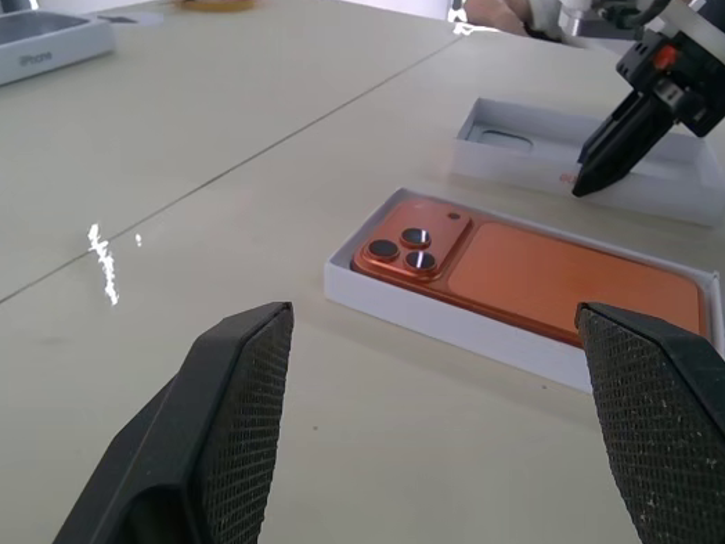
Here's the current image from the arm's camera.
Tell me the distance between the camera and the spot at pixel (353, 90). Report lengths in mm. A rough figure will do. Number only.
511

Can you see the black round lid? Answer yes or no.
No.

Give the depth of the spot at pixel (215, 540) relative to the camera. Report lengths in mm. A rough figure will do. Number only.
64

